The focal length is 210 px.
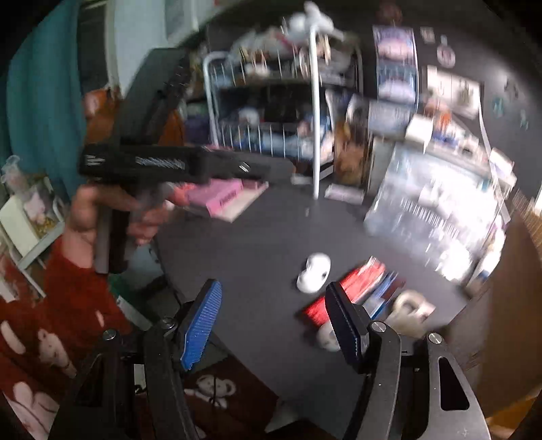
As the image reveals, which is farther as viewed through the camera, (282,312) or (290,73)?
(290,73)

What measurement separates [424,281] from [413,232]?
0.293ft

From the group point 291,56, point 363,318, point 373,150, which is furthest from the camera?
point 373,150

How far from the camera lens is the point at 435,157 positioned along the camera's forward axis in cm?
26.8

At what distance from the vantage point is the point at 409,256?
274mm

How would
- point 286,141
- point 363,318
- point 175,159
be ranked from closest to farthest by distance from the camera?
point 363,318 → point 175,159 → point 286,141

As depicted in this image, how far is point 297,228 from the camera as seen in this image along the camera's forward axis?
0.35 metres

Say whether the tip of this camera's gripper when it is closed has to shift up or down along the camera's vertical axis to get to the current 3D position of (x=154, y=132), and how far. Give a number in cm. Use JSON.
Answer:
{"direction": "up", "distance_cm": 11.2}

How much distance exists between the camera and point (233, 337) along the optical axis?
0.685ft

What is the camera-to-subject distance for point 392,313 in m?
0.18

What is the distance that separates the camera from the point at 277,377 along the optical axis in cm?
16.9

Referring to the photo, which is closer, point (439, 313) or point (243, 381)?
point (439, 313)

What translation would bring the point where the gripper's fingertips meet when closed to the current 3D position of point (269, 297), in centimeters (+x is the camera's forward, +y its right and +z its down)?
(12.2, -0.2, 4.6)

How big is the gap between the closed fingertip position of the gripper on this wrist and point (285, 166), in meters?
0.09

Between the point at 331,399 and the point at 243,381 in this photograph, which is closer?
the point at 331,399

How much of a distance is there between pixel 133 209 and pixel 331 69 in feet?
1.60

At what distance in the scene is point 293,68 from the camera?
312mm

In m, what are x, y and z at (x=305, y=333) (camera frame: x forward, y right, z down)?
(0.208, 0.038, 0.112)

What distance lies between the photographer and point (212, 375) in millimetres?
344

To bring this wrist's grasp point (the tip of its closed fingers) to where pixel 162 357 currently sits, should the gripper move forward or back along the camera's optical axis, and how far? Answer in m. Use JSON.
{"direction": "back", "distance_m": 0.072}

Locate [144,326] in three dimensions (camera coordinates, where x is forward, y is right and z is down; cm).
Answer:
(69.2, -52.7, 39.8)

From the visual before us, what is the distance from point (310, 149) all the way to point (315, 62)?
18.6 centimetres

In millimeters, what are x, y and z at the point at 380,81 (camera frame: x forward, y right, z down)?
(290, 219, -298)

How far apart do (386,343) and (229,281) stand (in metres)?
0.24

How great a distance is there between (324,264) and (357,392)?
0.557ft

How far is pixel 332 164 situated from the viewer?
46.5 cm

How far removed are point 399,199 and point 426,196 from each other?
5.1 cm
